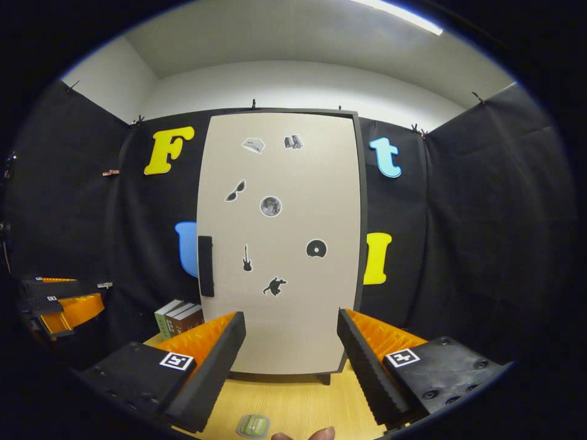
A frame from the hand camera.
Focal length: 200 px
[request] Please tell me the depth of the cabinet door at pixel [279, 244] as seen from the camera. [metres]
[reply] Its depth is about 0.289m.
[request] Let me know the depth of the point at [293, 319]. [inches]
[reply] 11.1in from the camera.
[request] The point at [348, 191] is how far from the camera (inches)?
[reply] I'd estimate 11.9in.
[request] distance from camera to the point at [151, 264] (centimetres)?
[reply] Roughly 65.3cm.
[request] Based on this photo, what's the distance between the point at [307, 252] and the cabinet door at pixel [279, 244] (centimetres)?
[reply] Roughly 4.4cm in a straight line.
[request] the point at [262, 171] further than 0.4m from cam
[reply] No.
